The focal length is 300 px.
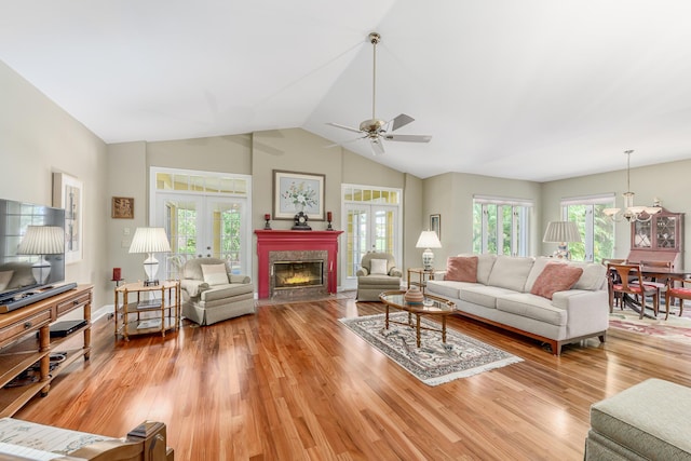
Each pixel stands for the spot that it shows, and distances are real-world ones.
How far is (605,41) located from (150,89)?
15.0 ft

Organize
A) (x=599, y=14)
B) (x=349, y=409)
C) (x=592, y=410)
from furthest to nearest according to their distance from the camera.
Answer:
(x=599, y=14)
(x=349, y=409)
(x=592, y=410)

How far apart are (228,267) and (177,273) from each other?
1191mm

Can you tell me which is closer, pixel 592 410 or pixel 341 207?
pixel 592 410

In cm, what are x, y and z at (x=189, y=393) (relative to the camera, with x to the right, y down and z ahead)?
(-119, 125, 230)

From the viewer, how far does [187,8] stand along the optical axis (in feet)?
7.49

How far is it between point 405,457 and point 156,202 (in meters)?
5.16

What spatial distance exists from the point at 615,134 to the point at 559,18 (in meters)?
2.78

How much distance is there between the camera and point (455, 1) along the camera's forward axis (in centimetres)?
259

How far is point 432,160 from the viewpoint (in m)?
6.05

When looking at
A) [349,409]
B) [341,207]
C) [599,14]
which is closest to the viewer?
[349,409]

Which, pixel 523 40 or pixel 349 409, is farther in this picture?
pixel 523 40

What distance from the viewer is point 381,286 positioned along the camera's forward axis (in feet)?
17.4

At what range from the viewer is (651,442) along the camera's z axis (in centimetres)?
123

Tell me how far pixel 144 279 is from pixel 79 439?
4512 mm

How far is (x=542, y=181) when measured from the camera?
748 centimetres

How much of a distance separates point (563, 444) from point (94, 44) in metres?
4.36

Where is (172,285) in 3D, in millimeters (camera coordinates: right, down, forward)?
(-2141, 680, 3713)

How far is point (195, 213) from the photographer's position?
5.34 metres

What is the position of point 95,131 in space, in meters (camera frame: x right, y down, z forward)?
(-3.43, -1.36, 4.12)

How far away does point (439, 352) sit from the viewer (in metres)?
3.06

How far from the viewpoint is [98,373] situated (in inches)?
103

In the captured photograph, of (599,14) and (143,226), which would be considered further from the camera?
(143,226)
